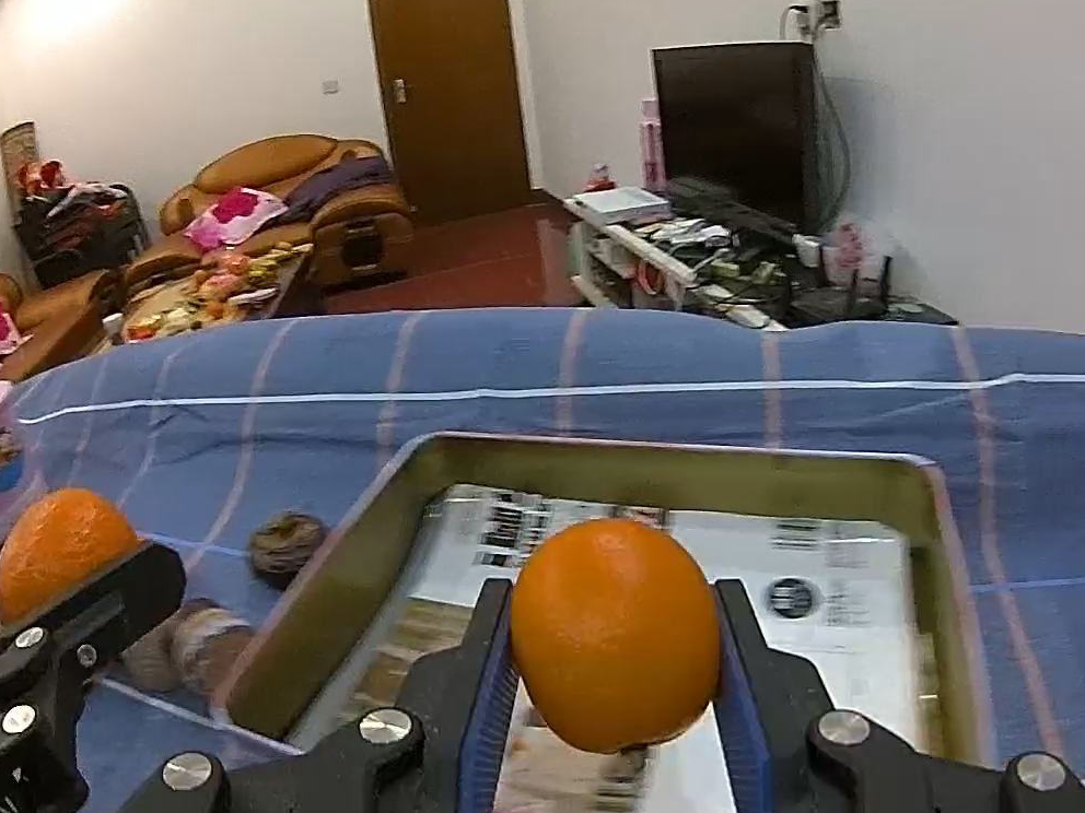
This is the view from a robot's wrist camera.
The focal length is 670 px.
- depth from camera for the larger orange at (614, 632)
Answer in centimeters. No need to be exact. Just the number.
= 9
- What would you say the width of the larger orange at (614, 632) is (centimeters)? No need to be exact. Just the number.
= 3
